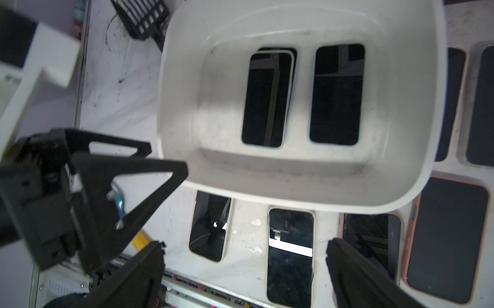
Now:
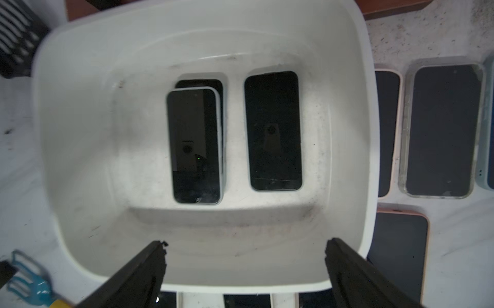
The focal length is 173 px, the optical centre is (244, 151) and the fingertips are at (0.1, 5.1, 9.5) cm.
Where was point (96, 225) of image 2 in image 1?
[179, 150]
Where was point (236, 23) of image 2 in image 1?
out of view
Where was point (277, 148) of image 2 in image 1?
[338, 109]
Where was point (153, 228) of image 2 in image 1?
[216, 166]
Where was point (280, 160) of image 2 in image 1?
[339, 120]
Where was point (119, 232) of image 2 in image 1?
[191, 162]
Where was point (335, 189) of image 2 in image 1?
[390, 149]
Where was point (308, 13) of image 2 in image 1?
out of view
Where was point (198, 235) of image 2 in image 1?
[255, 175]
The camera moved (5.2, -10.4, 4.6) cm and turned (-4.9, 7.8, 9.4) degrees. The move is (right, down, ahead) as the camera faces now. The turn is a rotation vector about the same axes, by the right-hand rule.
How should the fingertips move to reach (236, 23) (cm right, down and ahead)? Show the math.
Same point in image 1: out of view, so can't triangulate
Depth by eye ≈ 20.0 cm
Right of the camera ≈ -0.9 cm
Down from the camera ≈ -13.9 cm
From the fingertips = (right, down, depth) − fingertips = (-0.9, -13.9, 20.0) − (0.1, 5.1, 9.5) = (-1.0, -19.0, 10.5) cm
If I closed now, would that point be between the fingertips? no
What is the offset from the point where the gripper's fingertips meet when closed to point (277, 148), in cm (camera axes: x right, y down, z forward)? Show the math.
Same point in image 1: (338, 109)
Lens distortion: small
Corrected for the turn = (338, 109) rotated by (4.9, -7.8, -9.4) degrees = (303, 83)
Shift in y = 83 − 148 = -65 px
Pixels from centre = 83 − 151 = -68 px
Depth = (focal length × move down − pixels from centre × move ahead) ÷ shift = (173 × (-10.4) − (-68) × 4.6) ÷ (-65) = (-1799.2 − (-312.8)) ÷ (-65) = -1486.4 ÷ (-65) = 22.9 cm
Right of the camera = (x − centre x) × depth ÷ focal length = (277 − 244) × 22.9 ÷ 173 = 4.4 cm
Down from the camera = (y − centre y) × depth ÷ focal length = (148 − 151) × 22.9 ÷ 173 = -0.4 cm
From the fingertips = (right, down, depth) − fingertips = (4.4, -0.4, 22.9) − (0.1, 5.1, 9.5) = (4.3, -5.5, 13.4) cm
If I closed now, would that point be between the fingertips? no
